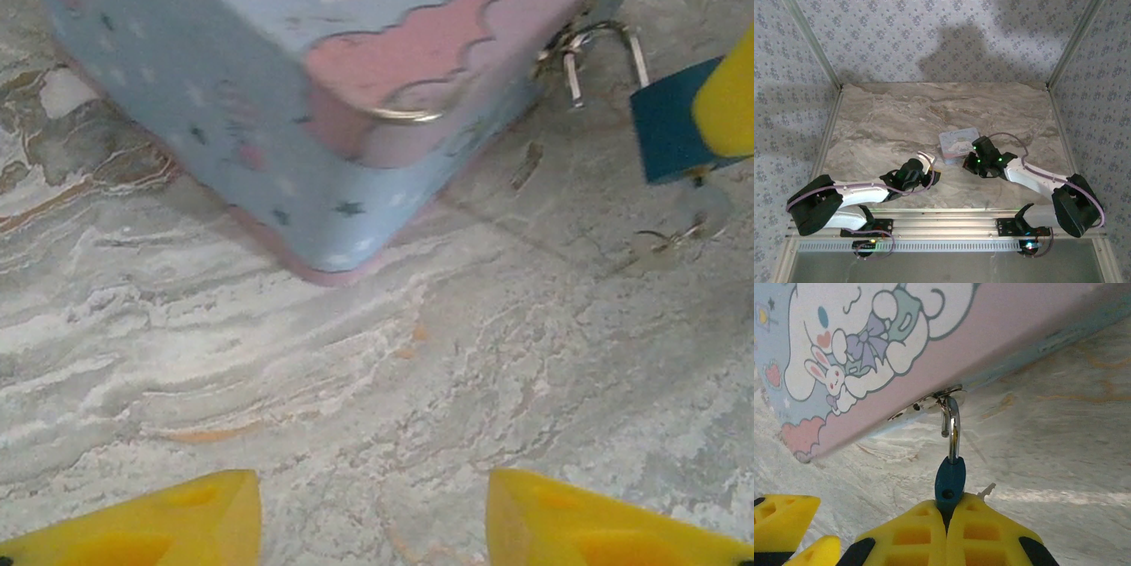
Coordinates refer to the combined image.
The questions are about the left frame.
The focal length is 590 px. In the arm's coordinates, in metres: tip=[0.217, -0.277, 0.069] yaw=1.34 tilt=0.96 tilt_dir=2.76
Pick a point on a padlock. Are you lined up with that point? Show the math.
Padlock: pixel (667, 128)
Going straight down, the gripper lands at: (323, 535)
Offset right in the picture ≈ 0.075 m
Offset up in the picture ≈ 0.089 m
Picture right, in the arm's axes = (cos(yaw), sin(yaw)) = (cos(1.34), sin(1.34)) = (0.229, 0.973)
Picture up, in the arm's axes = (-sin(yaw), cos(yaw)) = (-0.973, 0.229)
Move = offset right · picture right + offset up · picture up = 0.075 · (0.229, 0.973) + 0.089 · (-0.973, 0.229) = (-0.069, 0.093) m
Goal = tip + move = (0.217, -0.277) + (-0.069, 0.093) = (0.148, -0.184) m
Distance to move = √((-0.069)² + 0.093²) = 0.116 m
Lined up (within 0.02 m)? 0.116 ≥ 0.02, so no
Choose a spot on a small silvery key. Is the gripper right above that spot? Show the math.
Small silvery key: pixel (700, 210)
Going straight down, the gripper lands at: (323, 535)
Offset right in the picture ≈ 0.132 m
Offset up in the picture ≈ 0.110 m
Picture right, in the arm's axes = (cos(yaw), sin(yaw)) = (cos(1.34), sin(1.34)) = (0.229, 0.973)
Picture up, in the arm's axes = (-sin(yaw), cos(yaw)) = (-0.973, 0.229)
Move = offset right · picture right + offset up · picture up = 0.132 · (0.229, 0.973) + 0.110 · (-0.973, 0.229) = (-0.077, 0.154) m
Goal = tip + move = (0.217, -0.277) + (-0.077, 0.154) = (0.140, -0.123) m
Distance to move = √((-0.077)² + 0.154²) = 0.172 m
Lined up (within 0.02 m)? 0.172 ≥ 0.02, so no
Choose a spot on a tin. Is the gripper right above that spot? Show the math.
Tin: pixel (252, 84)
Going straight down, the gripper lands at: (323, 535)
Offset right in the picture ≈ -0.026 m
Offset up in the picture ≈ 0.075 m
Picture right, in the arm's axes = (cos(yaw), sin(yaw)) = (cos(1.34), sin(1.34)) = (0.229, 0.973)
Picture up, in the arm's axes = (-sin(yaw), cos(yaw)) = (-0.973, 0.229)
Move = offset right · picture right + offset up · picture up = -0.026 · (0.229, 0.973) + 0.075 · (-0.973, 0.229) = (-0.079, -0.008) m
Goal = tip + move = (0.217, -0.277) + (-0.079, -0.008) = (0.138, -0.285) m
Distance to move = √((-0.079)² + (-0.008)²) = 0.079 m
Lined up (within 0.02 m)? 0.079 ≥ 0.02, so no
